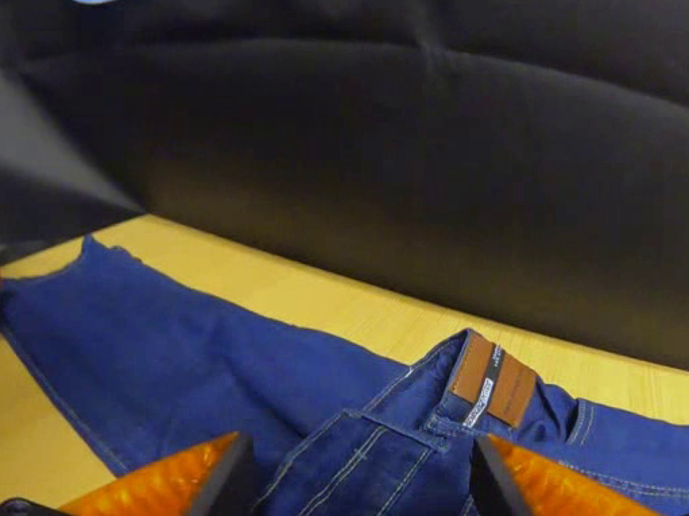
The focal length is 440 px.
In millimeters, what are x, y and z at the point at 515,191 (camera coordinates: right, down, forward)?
(135, -60, 320)

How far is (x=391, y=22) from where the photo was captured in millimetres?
284

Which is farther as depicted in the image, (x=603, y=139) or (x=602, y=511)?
(x=603, y=139)

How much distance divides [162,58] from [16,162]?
0.47 m

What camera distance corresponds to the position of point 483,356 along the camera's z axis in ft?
0.75

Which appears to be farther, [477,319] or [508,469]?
[477,319]

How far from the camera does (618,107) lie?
0.786ft

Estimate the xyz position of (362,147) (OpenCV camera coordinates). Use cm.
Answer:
(1.5, -11.1, 36.9)

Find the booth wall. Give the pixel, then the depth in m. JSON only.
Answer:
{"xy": [442, 163], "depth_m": 0.340}

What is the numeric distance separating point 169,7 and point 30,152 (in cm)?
48.6

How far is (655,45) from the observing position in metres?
0.20

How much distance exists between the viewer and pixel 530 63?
25.5 cm

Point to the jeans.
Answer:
(254, 406)

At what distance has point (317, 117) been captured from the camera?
1.221 ft

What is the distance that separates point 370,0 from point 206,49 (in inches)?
7.41

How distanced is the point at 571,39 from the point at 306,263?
0.38 meters

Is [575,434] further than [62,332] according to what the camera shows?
No

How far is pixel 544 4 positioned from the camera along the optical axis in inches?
8.78

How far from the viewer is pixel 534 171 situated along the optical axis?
30.2cm
